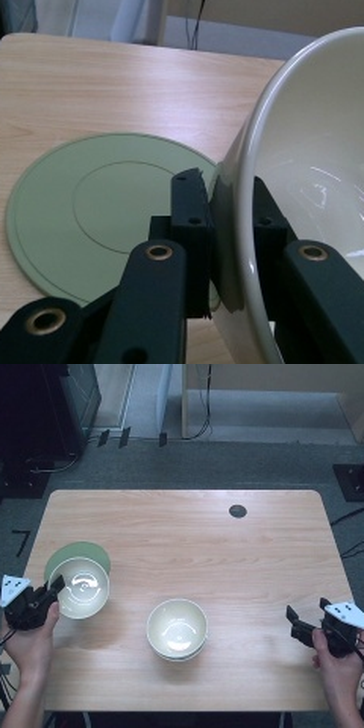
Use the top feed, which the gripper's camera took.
The distance between the camera and point column 90, row 12 comes out to 222.3 centimetres.
Point column 82, row 46 sits 39.6 centimetres from the camera.
The z-distance from the camera to point column 142, row 238 is 21.2 centimetres.
In camera coordinates, point column 202, row 232 has a depth of 7.7 centimetres.
